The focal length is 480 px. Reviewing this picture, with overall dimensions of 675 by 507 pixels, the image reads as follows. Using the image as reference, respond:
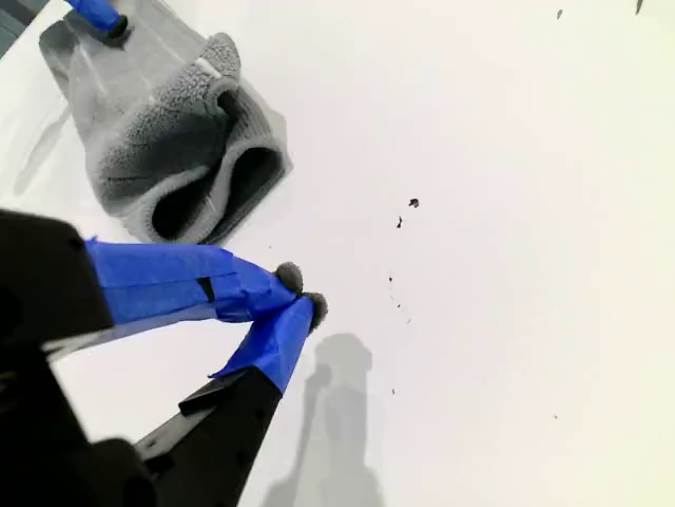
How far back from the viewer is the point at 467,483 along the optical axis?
12.1cm

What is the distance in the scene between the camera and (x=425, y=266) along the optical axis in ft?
0.490

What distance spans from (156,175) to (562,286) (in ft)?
0.637

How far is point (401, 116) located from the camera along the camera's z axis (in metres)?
0.177

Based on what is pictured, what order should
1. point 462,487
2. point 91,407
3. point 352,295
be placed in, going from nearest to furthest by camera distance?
point 462,487 → point 352,295 → point 91,407

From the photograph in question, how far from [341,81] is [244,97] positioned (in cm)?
4.8

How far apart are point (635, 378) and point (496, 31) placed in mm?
118

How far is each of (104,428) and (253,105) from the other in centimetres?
16.3

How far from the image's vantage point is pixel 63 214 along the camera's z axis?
347mm

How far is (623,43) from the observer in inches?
5.28

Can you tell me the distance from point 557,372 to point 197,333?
5.60 inches

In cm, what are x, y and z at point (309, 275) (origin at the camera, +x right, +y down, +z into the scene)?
(-1.2, 0.8, 17.8)

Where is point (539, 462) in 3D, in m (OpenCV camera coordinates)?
(0.047, 0.050, 0.114)

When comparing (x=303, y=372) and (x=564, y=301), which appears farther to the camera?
(x=303, y=372)

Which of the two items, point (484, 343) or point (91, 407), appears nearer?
point (484, 343)

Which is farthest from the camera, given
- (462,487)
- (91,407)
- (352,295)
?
(91,407)

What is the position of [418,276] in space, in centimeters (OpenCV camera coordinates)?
(2.4, 0.7, 15.0)

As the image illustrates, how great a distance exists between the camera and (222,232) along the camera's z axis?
21.8 cm

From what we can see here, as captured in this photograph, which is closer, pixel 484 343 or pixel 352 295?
pixel 484 343

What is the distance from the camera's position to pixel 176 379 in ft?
0.655

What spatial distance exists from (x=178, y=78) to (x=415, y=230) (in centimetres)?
12.5

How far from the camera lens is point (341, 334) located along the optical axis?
6.29 inches

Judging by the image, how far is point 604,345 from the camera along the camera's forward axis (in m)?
0.113
